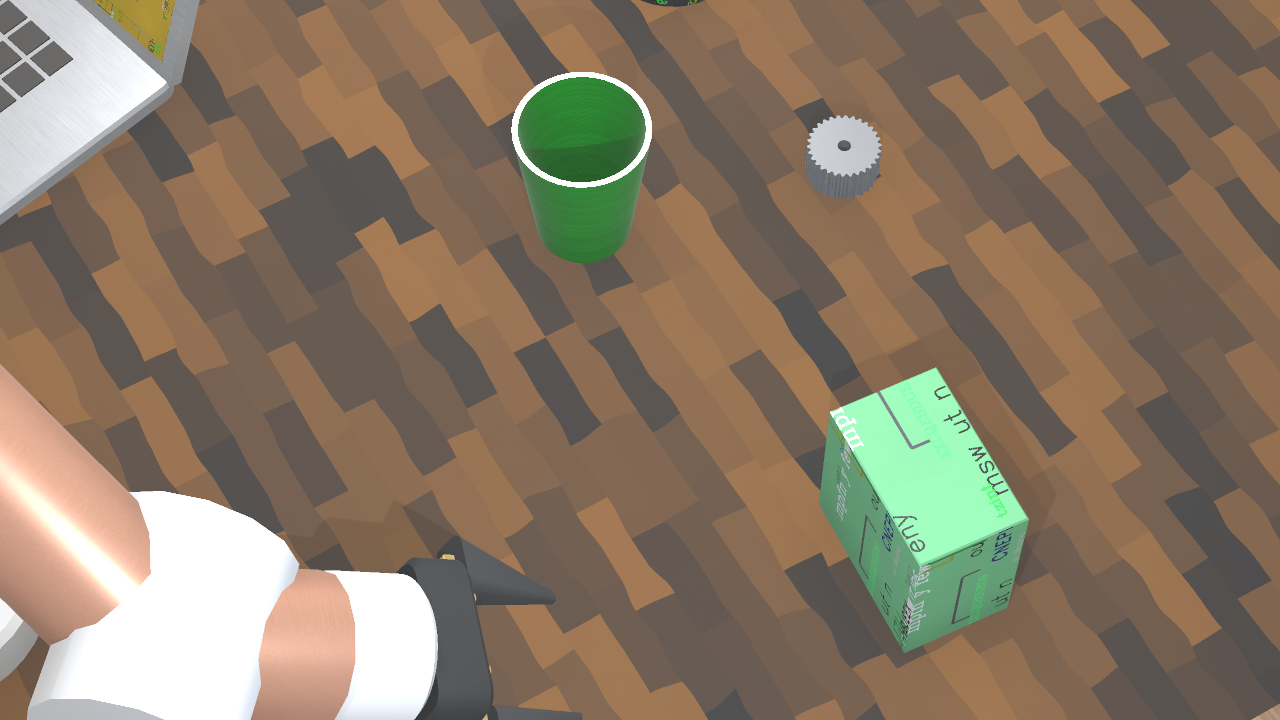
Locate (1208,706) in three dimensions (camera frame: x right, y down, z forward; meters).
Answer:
(0.267, 0.162, 1.424)

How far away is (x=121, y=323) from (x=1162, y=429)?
20.56 inches

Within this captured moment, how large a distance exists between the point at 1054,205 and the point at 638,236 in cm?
21.5

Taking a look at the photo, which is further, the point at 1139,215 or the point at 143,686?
the point at 1139,215

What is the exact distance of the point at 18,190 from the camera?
1555 mm

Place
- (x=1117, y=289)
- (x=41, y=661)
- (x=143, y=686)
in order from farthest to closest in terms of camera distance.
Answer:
(x=1117, y=289)
(x=41, y=661)
(x=143, y=686)

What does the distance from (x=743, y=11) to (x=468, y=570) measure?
438 mm

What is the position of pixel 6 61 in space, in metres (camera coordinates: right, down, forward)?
(-0.333, -0.157, 1.595)

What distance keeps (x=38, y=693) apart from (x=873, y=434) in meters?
0.407

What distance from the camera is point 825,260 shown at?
5.082 ft

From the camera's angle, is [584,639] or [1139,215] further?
[1139,215]

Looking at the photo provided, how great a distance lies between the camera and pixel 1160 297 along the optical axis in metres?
1.538

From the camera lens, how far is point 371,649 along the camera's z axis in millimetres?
1247

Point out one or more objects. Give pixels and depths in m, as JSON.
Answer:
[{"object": "gear", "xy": [843, 157], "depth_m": 1.555}]

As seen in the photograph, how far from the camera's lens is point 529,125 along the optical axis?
1.507m

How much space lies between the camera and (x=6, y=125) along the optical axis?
1.575m

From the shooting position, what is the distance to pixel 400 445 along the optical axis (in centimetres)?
149.3

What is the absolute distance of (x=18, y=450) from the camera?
1.187m
